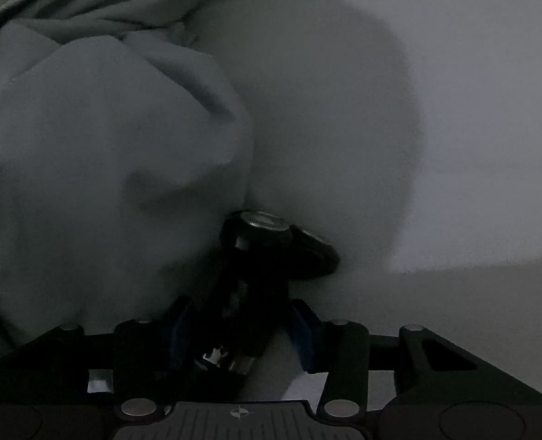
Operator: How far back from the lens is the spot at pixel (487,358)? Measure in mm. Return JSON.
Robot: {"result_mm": 126}
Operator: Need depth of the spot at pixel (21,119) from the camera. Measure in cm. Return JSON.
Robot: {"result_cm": 9.3}
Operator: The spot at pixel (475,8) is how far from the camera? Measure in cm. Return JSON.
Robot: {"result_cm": 16.7}
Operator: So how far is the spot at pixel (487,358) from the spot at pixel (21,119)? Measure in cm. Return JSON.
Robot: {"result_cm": 21.3}
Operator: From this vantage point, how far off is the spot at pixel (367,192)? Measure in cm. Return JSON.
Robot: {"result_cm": 16.4}
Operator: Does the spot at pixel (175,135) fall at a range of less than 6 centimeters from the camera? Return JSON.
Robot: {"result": false}
